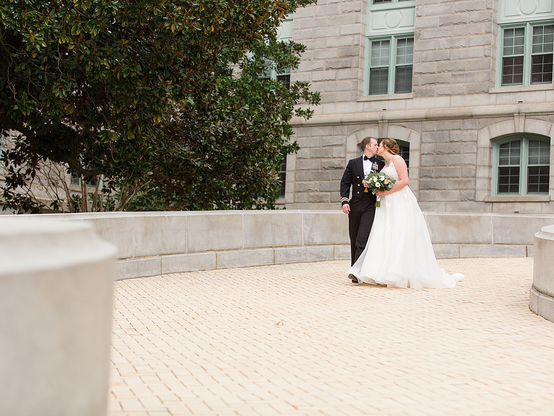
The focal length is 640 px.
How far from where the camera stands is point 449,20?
771 inches

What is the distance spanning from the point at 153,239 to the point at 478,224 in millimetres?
7698

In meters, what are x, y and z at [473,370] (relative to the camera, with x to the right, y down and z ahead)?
(1.44, 1.18, 4.66)

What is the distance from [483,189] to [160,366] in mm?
16049

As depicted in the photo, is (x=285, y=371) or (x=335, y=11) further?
(x=335, y=11)

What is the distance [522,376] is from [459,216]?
382 inches

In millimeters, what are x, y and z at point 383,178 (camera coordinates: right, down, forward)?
(1540, -429, 9194)

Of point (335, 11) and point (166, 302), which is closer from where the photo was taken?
point (166, 302)

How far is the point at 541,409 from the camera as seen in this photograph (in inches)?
148

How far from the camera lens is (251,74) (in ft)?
58.7

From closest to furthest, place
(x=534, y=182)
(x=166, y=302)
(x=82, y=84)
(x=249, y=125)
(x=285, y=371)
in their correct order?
(x=285, y=371) → (x=166, y=302) → (x=82, y=84) → (x=249, y=125) → (x=534, y=182)

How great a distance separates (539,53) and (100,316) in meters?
19.2

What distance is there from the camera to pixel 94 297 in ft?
8.32

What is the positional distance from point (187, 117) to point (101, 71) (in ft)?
14.5

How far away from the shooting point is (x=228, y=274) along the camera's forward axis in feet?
32.3

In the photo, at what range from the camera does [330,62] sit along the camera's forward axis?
2144 centimetres

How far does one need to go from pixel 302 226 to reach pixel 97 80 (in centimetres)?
449

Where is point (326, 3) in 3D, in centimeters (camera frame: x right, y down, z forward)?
(168, -690, 2153)

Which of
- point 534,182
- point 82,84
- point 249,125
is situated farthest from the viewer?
point 534,182

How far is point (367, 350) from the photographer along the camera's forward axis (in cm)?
521

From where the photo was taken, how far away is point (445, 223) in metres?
13.8

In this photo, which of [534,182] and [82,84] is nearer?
[82,84]

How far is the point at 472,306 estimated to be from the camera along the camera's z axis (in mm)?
7592
